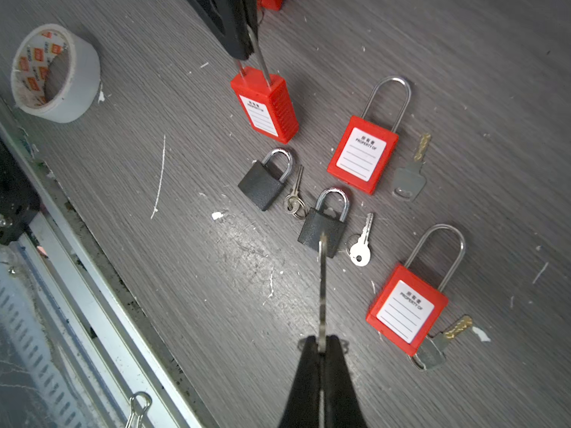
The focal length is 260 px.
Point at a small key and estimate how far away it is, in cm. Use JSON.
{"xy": [407, 184], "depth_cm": 20.0}
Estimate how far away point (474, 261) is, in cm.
18.7
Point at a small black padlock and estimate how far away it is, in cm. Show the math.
Location: (260, 186)
Opposite edges: (253, 163), (283, 187)
Span in the image = √((283 − 253)² + (187 − 163)²) = 38 px
Physical span ≈ 3.3 cm
Distance from the camera = focal length × physical span ÷ span in the image = 260 × 3.3 ÷ 38 = 22.6 cm
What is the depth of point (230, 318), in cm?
22.7
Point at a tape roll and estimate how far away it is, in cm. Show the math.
Location: (50, 40)
Opposite edges: (33, 115), (76, 36)
Span in the image = √((76 − 33)² + (115 − 36)²) = 90 px
Physical span ≈ 9.0 cm
Distance from the camera = focal length × physical span ÷ span in the image = 260 × 9.0 ÷ 90 = 26.0 cm
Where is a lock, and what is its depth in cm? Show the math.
Location: (367, 145)
Opposite edges: (350, 119), (397, 141)
Span in the image = √((397 − 350)² + (141 − 119)²) = 52 px
Physical span ≈ 3.9 cm
Distance from the camera = focal length × physical span ÷ span in the image = 260 × 3.9 ÷ 52 = 19.5 cm
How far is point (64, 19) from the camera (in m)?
0.301
